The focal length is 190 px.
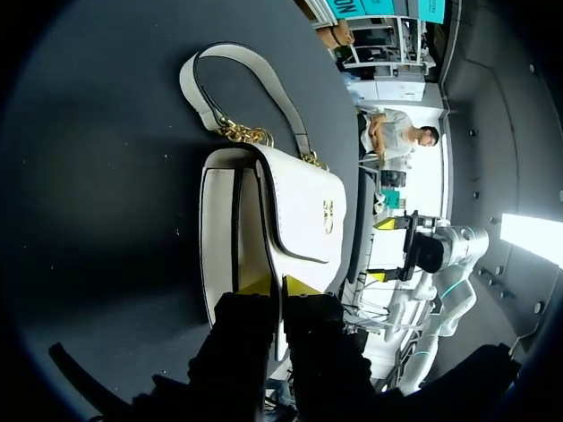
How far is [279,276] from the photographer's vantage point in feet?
0.352

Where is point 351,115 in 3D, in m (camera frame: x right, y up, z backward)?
(0.243, 0.330, -0.567)

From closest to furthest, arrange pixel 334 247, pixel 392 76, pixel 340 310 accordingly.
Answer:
pixel 340 310 < pixel 334 247 < pixel 392 76

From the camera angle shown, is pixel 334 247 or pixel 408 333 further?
pixel 408 333

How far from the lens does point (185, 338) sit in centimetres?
11.0

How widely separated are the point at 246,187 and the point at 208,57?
0.110 m

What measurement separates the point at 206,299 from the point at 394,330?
68.89 inches

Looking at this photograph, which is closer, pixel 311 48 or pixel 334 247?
pixel 334 247

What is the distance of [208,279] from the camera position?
0.119 metres

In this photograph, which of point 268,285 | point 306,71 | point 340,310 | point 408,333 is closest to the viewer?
point 340,310

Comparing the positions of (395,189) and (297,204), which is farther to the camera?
(395,189)

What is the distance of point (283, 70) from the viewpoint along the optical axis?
18.9 centimetres

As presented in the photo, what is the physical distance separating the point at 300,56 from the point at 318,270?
0.993 feet

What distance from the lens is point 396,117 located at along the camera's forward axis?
4.389 ft

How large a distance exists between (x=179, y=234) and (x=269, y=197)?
0.064 metres

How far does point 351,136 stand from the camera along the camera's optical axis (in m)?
0.562

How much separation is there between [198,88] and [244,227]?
0.094m

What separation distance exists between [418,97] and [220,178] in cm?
482.7

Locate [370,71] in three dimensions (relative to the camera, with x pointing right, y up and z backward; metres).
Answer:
(1.738, 2.703, -2.650)

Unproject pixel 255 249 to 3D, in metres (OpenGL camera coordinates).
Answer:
(-0.016, -0.024, -0.114)

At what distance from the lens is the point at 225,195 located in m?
0.118

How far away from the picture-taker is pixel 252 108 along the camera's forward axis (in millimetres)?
155

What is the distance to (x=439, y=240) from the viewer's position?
0.267 meters
